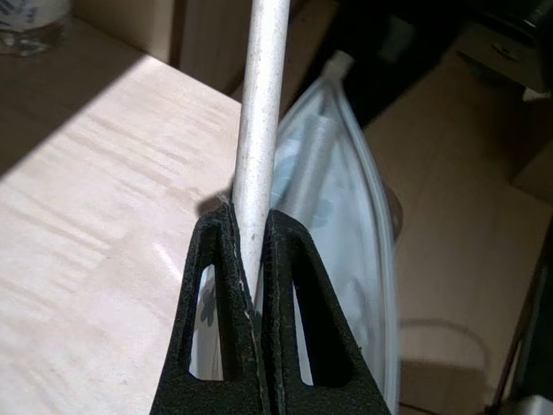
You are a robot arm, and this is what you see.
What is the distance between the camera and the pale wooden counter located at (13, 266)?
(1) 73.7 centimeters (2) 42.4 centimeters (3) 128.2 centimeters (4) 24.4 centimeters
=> 4
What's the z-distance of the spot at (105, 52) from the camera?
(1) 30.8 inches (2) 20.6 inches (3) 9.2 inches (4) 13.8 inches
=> 4
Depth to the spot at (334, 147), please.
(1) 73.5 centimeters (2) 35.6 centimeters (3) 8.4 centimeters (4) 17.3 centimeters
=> 4
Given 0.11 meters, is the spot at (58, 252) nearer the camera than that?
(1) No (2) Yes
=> 1
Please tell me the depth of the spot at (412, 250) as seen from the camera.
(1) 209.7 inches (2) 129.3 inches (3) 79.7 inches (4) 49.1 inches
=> 4
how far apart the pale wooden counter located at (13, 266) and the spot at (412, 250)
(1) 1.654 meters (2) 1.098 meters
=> 2
